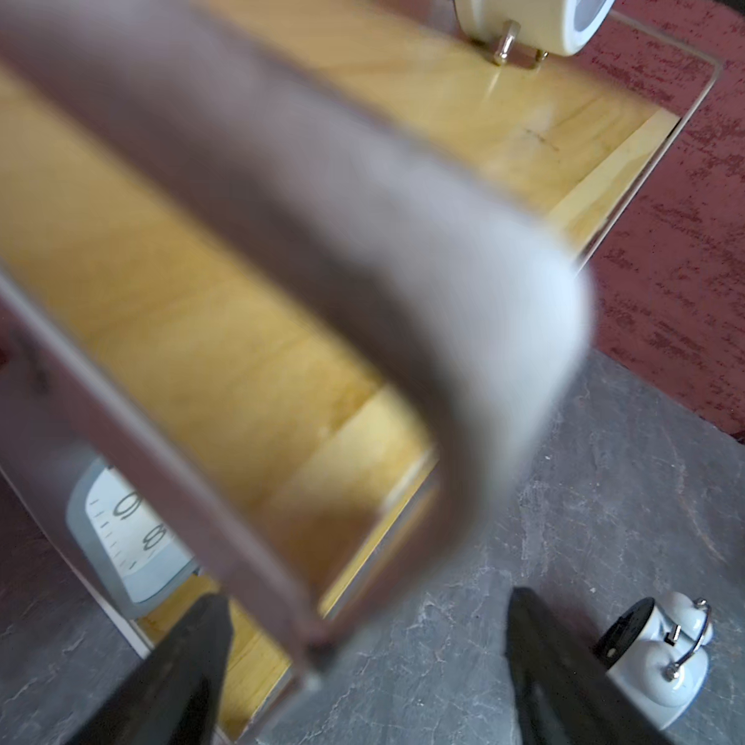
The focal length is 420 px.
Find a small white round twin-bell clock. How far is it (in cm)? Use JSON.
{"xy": [554, 27], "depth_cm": 15.6}
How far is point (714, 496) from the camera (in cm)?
54.4
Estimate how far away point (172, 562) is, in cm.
16.1
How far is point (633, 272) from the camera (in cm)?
67.4
